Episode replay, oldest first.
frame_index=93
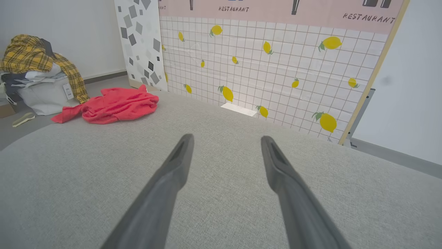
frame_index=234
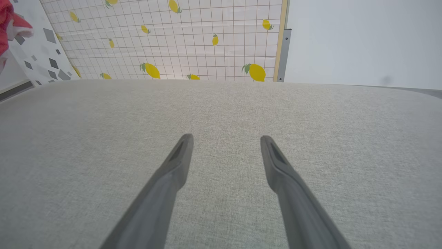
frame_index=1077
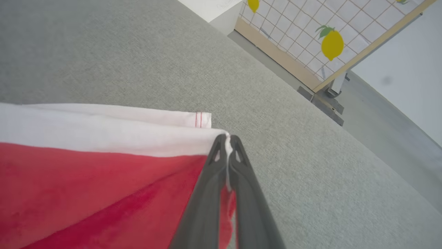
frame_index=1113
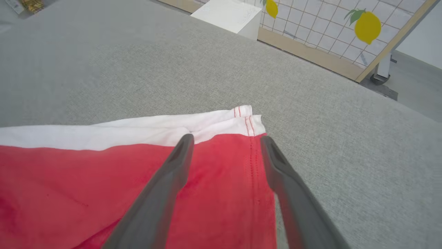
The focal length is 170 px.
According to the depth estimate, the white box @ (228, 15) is 650 mm from the camera.
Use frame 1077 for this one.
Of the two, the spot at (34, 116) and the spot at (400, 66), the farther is the spot at (400, 66).
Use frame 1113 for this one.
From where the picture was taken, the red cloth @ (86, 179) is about 142 mm away.
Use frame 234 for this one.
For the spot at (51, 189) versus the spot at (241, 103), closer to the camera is the spot at (51, 189).
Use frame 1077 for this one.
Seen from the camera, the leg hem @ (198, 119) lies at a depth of 182 mm.
